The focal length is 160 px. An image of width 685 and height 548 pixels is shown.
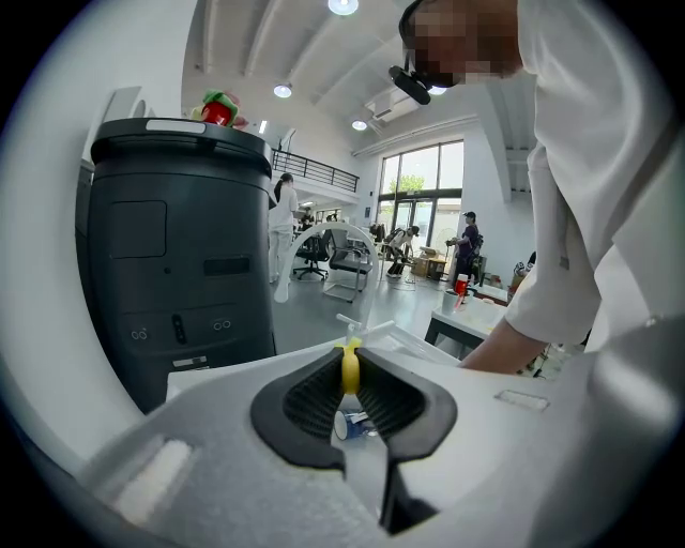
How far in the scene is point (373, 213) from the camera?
606.5 cm

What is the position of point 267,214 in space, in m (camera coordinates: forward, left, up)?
(0.459, 0.244, 0.175)

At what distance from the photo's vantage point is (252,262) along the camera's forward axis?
415 millimetres

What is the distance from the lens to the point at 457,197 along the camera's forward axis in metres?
3.831

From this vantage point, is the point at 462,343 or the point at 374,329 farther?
the point at 462,343

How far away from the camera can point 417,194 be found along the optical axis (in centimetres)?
477.2

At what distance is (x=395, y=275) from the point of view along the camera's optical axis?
3.697 metres

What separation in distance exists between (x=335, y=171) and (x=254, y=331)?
664.7 centimetres

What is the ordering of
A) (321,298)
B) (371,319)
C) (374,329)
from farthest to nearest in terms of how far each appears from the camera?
(321,298)
(371,319)
(374,329)

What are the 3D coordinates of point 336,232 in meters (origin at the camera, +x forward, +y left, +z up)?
(2.027, 0.119, 0.487)

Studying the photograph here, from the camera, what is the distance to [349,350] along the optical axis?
0.104m

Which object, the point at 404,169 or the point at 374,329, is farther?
the point at 404,169

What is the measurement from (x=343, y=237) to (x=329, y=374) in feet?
7.022

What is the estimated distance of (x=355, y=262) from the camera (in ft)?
6.982

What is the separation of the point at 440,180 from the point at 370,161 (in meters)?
3.008

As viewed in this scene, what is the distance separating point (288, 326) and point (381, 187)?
6.178 meters

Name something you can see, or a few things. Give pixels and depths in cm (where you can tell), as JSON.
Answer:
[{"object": "cup", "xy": [350, 425]}, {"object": "brush", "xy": [350, 366], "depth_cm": 9.5}]

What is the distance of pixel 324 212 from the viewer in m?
6.833
